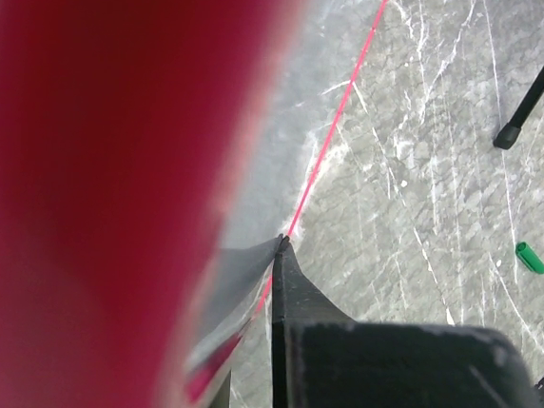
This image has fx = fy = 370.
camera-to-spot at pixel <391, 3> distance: 373 millimetres
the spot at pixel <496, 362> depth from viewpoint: 33 millimetres
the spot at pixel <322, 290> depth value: 315 millimetres
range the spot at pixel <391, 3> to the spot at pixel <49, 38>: 335 millimetres
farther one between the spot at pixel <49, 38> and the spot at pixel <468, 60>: the spot at pixel <468, 60>
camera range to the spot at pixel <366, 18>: 361 millimetres
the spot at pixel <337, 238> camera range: 324 millimetres
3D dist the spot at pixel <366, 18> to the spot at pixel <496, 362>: 388 millimetres
